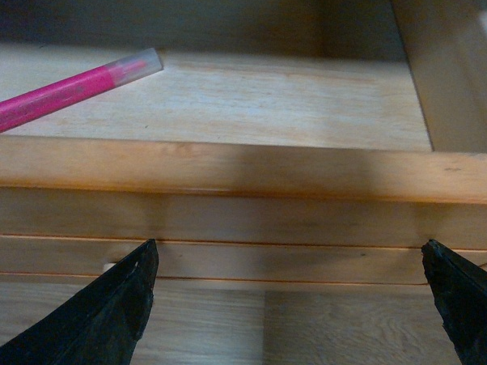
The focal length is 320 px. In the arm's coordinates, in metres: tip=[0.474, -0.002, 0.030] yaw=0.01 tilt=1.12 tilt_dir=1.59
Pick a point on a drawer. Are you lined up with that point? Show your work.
Drawer: pixel (324, 126)
Spot straight below the gripper: (284, 246)
Error right in the picture ≈ 0.034 m
Error up in the picture ≈ 0.108 m
Picture right, in the arm's axes = (cos(yaw), sin(yaw)) = (cos(0.01), sin(0.01)) = (1.000, 0.010)
Picture up, in the arm's axes = (-sin(yaw), cos(yaw)) = (-0.010, 1.000)
Move = error right · picture right + error up · picture up = 0.034 · (1.000, 0.010) + 0.108 · (-0.010, 1.000) = (0.033, 0.108) m
Target = tip + move = (0.474, -0.002) + (0.033, 0.108) = (0.507, 0.106) m
Distance to move = √(0.033² + 0.108²) = 0.113 m
Lined up (within 0.02 m)? 0.113 ≥ 0.02, so no
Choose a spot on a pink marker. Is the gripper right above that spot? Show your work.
Pink marker: pixel (31, 105)
Spot straight below the gripper: (284, 246)
Error right in the picture ≈ -0.149 m
Error up in the picture ≈ 0.104 m
Picture right, in the arm's axes = (cos(yaw), sin(yaw)) = (cos(0.01), sin(0.01)) = (1.000, 0.010)
Picture up, in the arm's axes = (-sin(yaw), cos(yaw)) = (-0.010, 1.000)
Move = error right · picture right + error up · picture up = -0.149 · (1.000, 0.010) + 0.104 · (-0.010, 1.000) = (-0.150, 0.103) m
Target = tip + move = (0.474, -0.002) + (-0.150, 0.103) = (0.324, 0.101) m
Distance to move = √((-0.150)² + 0.103²) = 0.182 m
Lined up (within 0.02 m)? 0.182 ≥ 0.02, so no
